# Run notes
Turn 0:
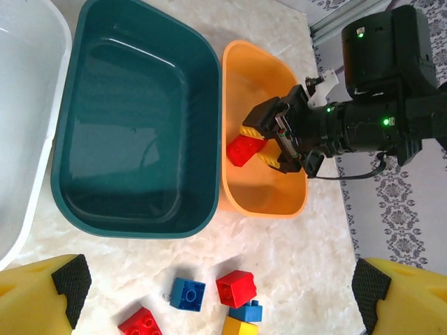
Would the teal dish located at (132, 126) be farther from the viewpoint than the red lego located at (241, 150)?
no
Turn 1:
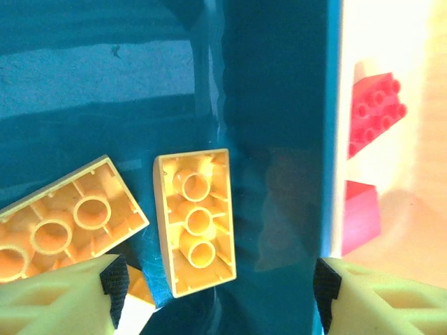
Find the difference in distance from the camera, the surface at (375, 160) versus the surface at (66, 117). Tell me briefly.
Something like 83 mm.
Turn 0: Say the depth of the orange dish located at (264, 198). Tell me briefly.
Estimated at 443 mm.
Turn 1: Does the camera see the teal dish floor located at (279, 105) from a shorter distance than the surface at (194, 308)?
yes
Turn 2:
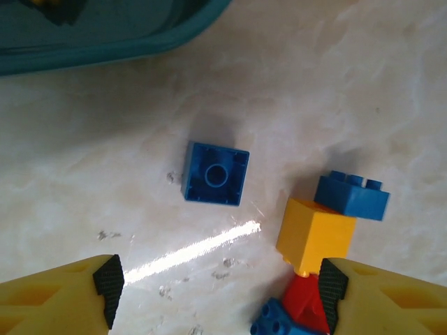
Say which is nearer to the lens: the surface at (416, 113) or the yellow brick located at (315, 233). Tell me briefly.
The yellow brick located at (315, 233), it seems.
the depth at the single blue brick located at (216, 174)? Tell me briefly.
Looks like 153 mm.
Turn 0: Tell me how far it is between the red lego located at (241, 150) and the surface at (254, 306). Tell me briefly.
Just about 208 mm.
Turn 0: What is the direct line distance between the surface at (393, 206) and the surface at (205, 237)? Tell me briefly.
Looks like 460 mm.
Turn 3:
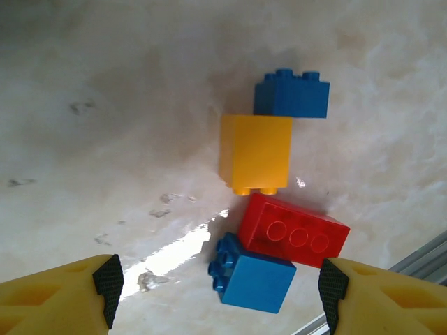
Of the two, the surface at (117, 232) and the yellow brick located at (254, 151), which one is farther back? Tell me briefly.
The more distant is the surface at (117, 232).
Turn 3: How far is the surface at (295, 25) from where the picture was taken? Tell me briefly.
I'd estimate 166 mm.
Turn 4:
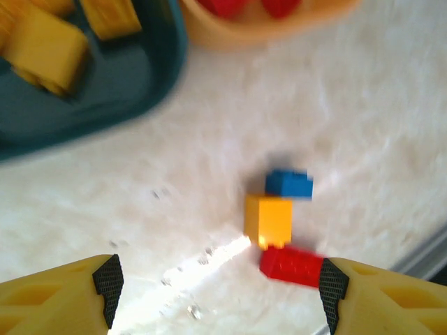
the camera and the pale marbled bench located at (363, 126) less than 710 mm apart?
yes
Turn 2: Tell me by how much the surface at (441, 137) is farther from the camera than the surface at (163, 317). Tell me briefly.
Approximately 34 mm.
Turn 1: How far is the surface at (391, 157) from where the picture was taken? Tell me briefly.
207 mm, roughly.
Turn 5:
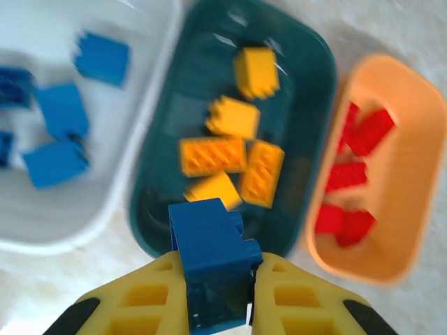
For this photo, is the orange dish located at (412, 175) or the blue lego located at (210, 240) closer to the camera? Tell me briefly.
The blue lego is closer to the camera.
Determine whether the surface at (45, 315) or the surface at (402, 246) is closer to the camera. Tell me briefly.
The surface at (45, 315) is closer to the camera.
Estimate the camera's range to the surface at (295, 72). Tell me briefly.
Depth: 313 mm.
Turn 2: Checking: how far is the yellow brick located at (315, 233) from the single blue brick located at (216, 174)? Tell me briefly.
Estimated: 69 mm.
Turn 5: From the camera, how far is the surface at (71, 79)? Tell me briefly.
It's roughly 252 mm from the lens.
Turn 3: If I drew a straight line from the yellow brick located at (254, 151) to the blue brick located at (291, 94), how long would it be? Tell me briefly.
approx 35 mm
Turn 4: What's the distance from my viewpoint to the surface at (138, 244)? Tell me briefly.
It's roughly 231 mm from the lens.
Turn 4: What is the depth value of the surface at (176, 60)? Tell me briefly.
Close to 171 mm.
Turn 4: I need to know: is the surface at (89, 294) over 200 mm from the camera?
no
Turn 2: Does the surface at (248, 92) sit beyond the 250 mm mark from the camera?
no
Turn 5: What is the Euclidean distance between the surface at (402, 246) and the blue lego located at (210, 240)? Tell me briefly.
Best guess: 334 mm.
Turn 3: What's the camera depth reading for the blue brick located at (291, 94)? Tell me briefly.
Its depth is about 141 mm.
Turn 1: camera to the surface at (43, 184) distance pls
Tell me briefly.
115 mm, roughly.
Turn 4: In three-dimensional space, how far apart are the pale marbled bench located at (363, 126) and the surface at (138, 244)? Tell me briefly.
Somewhere around 259 mm.
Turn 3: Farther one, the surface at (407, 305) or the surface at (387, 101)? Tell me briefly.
Farther: the surface at (387, 101)
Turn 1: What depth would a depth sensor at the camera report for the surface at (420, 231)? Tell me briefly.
Somewhere near 210 mm.
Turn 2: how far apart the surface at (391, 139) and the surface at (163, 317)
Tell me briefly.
Roughly 208 mm in a straight line.
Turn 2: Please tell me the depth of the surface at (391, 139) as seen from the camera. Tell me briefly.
Around 204 mm.
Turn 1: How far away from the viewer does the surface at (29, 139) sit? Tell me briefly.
The surface at (29, 139) sits about 112 mm away.
